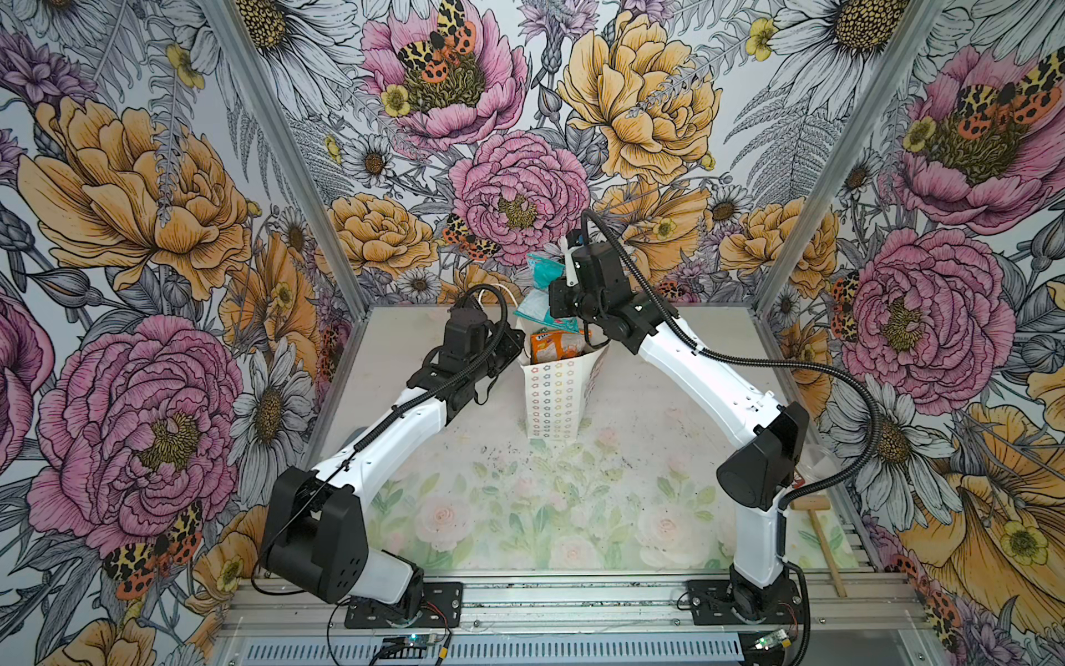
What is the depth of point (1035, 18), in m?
0.58
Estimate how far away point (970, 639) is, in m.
0.67
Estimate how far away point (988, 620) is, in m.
0.65
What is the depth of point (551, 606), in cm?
76.8
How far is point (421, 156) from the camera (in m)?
0.94
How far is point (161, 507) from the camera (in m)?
0.62
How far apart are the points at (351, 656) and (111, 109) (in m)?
0.88
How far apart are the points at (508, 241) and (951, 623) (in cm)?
113.9
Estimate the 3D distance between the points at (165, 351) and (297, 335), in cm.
34.6
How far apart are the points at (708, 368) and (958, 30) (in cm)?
72.5
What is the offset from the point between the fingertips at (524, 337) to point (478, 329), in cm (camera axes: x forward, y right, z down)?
-19.8, -6.0, -0.8
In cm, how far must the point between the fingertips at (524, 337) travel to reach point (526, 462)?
29.1
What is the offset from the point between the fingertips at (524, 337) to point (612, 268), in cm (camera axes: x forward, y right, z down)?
-24.4, 13.6, -9.3
